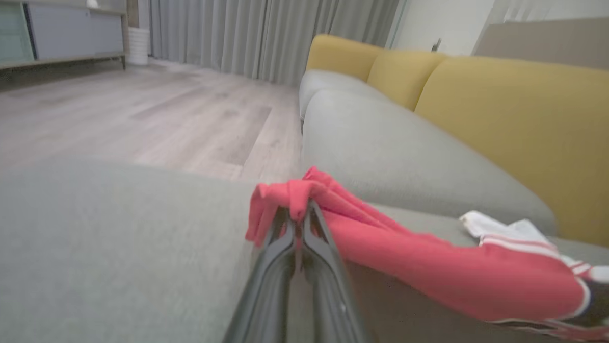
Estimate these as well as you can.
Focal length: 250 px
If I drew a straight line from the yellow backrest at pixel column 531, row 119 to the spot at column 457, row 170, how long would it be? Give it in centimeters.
Just about 38.0 cm.
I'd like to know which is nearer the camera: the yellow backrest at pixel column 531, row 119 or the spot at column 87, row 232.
The spot at column 87, row 232, by the look of it.
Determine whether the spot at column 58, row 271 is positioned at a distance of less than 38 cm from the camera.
Yep
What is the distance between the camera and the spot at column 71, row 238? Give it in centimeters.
It's about 18.9 cm away.
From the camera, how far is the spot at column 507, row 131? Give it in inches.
I'd say 32.3 in.
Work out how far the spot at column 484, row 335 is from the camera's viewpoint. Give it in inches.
Looks like 7.1 in.
